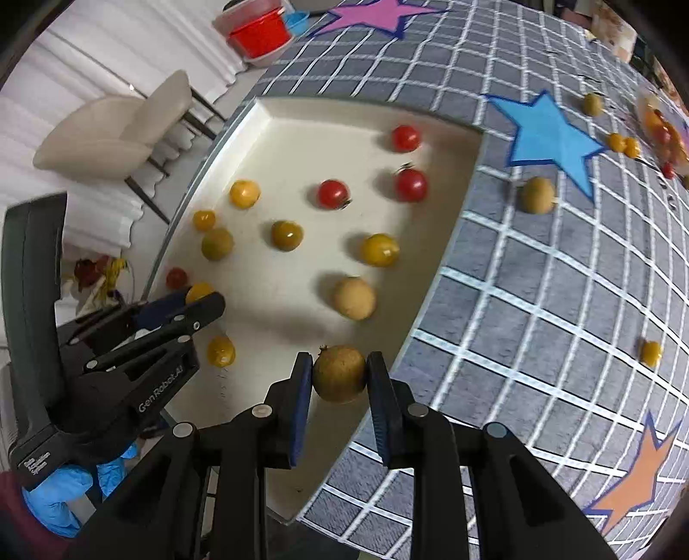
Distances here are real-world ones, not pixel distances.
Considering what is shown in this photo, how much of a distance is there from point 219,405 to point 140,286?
127.4cm

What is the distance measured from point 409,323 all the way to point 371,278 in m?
0.037

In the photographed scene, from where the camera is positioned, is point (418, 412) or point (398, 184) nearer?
point (418, 412)

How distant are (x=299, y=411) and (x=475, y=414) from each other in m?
0.118

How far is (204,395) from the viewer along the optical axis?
19.2 centimetres

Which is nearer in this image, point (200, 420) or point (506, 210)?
point (506, 210)

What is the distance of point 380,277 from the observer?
0.164 m

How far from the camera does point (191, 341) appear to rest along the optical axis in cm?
11.0

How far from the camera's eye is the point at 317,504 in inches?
6.05

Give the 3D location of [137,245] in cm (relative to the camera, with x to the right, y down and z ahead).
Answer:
(-110.4, -26.9, 113.9)

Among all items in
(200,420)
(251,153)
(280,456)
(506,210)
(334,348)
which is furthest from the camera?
(251,153)

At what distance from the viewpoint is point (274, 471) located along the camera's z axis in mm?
166

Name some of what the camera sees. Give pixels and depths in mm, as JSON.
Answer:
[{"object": "cloth", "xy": [538, 302], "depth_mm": 134}, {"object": "brown longan", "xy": [339, 373], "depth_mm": 107}, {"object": "pale longan", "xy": [354, 298], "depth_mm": 147}]

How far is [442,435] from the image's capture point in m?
0.063

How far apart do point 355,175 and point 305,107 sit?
8.5 centimetres

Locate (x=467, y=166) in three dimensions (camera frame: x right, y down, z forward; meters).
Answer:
(0.092, -0.091, 0.157)

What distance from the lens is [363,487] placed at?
14.8 centimetres

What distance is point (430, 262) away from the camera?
0.513 feet
